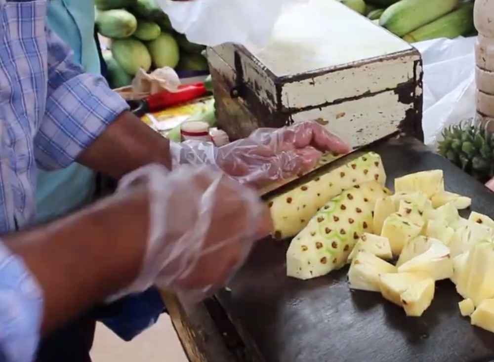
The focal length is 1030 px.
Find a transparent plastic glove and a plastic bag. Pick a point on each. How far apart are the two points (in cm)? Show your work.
Transparent plastic glove: pixel (264, 153), depth ≈ 124.3 cm
Plastic bag: pixel (447, 84), depth ≈ 151.9 cm
Difference in the image plane ≈ 29.5 cm
Depth difference = 151.9 - 124.3 = 27.6 cm
Straight-line distance = √(difference in the image plane² + depth difference²) = √(29.5² + 27.6²) = 40.4 cm
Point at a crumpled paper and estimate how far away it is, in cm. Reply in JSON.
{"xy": [150, 83], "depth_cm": 171.3}
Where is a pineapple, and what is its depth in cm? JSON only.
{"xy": [320, 193], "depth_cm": 117.5}
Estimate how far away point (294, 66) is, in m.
1.316
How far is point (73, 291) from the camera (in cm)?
91.6
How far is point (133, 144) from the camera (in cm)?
121.8
